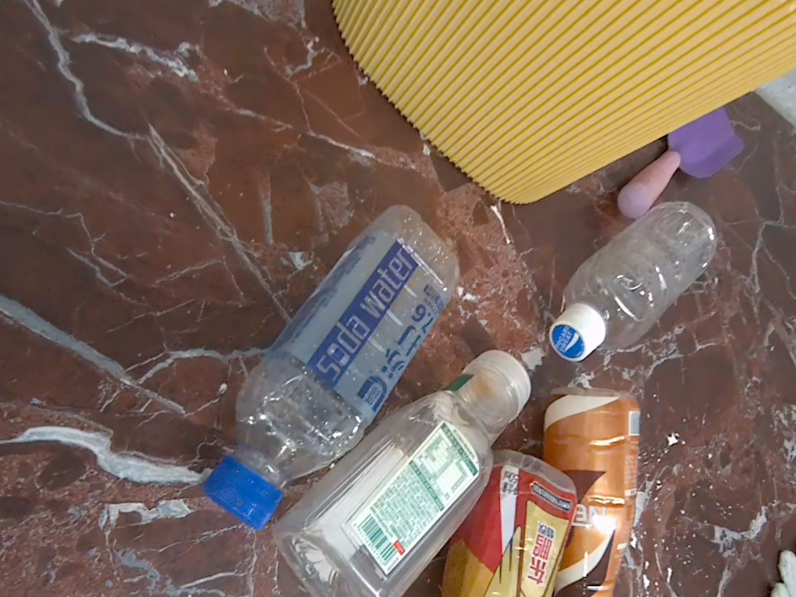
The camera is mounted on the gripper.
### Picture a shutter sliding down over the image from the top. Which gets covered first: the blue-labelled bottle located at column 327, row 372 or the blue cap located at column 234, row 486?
The blue-labelled bottle

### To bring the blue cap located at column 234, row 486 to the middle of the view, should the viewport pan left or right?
Left

